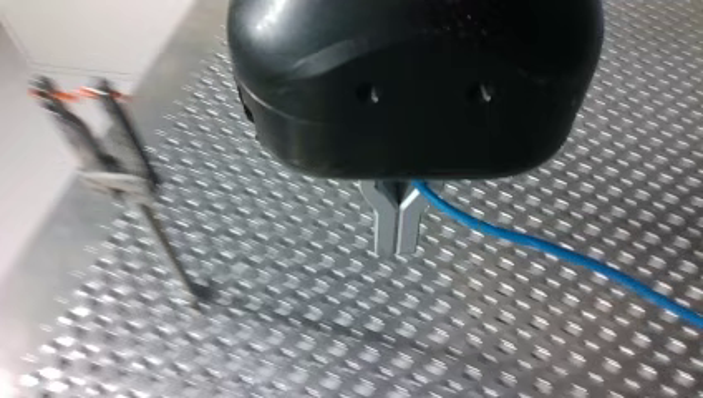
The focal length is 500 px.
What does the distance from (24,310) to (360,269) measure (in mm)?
221

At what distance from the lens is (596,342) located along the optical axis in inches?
12.16

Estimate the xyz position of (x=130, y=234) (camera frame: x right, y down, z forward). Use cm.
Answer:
(-16.3, 1.8, 36.5)

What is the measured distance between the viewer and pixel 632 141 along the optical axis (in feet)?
1.37

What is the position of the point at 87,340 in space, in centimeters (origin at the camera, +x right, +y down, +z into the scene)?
(-16.7, 8.1, 31.6)

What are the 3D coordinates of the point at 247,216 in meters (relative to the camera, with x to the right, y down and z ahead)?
(-0.080, 0.005, 0.374)

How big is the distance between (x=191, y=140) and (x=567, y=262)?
1.014ft

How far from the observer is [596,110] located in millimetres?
440

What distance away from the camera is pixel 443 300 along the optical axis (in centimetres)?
32.8

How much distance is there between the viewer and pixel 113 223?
372 millimetres

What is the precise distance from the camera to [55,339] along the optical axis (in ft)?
1.04

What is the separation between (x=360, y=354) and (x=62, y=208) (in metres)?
0.25

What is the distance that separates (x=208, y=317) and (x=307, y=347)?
6.8cm

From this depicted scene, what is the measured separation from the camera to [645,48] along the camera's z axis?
0.49m

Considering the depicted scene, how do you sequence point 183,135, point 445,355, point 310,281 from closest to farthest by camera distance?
point 445,355
point 310,281
point 183,135

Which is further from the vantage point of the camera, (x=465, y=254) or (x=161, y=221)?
(x=161, y=221)

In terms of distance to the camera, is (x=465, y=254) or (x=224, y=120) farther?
(x=224, y=120)

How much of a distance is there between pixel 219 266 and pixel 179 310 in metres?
0.04

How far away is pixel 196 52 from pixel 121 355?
314mm

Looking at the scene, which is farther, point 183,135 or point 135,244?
point 183,135

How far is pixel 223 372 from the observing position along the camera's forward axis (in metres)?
0.30

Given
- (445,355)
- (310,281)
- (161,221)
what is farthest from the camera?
(161,221)

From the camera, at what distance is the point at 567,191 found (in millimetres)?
383
